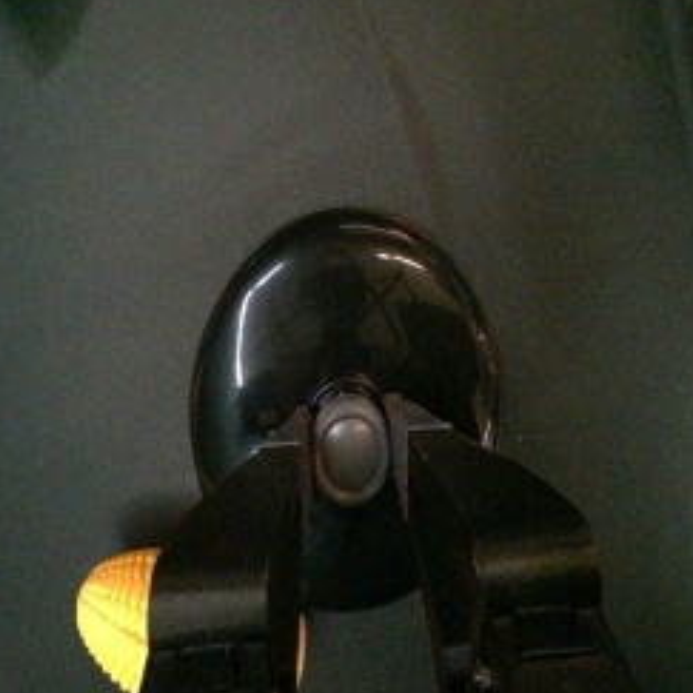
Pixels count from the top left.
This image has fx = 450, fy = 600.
If I drew a straight line from the small knob seen at 346,452 to the spot at pixel 312,235, how long would it be?
a. 0.057 meters
b. 0.040 meters
-> a.
Tell me the distance between the corn cob seen at 118,623 and the spot at pixel 591,434.
a. 0.089 meters
b. 0.763 meters
c. 0.182 meters
d. 0.372 meters
-> c.
Please identify which of the spot at pixel 608,372 and the corn cob seen at 118,623 is nearest the camera.
a. the corn cob seen at 118,623
b. the spot at pixel 608,372
-> a.
At what distance from the camera does the small knob seen at 346,452 appear?
a. 0.488 meters
b. 0.254 meters
c. 0.132 meters
-> c.
Give the range difference of the spot at pixel 38,571 relative to the pot lid seen at 346,315.
a. 0.053 meters
b. 0.104 meters
c. 0.027 meters
-> c.
Say how far the pot lid seen at 346,315 is from the spot at pixel 608,372.
a. 0.037 meters
b. 0.063 meters
c. 0.022 meters
d. 0.107 meters
-> d.
Can you estimate how far the spot at pixel 337,434 is from the spot at pixel 195,645?
a. 0.068 meters
b. 0.035 meters
-> a.
Which sits in front relative to the camera, the spot at pixel 312,235 or the spot at pixel 591,434?
a. the spot at pixel 312,235
b. the spot at pixel 591,434
-> a.
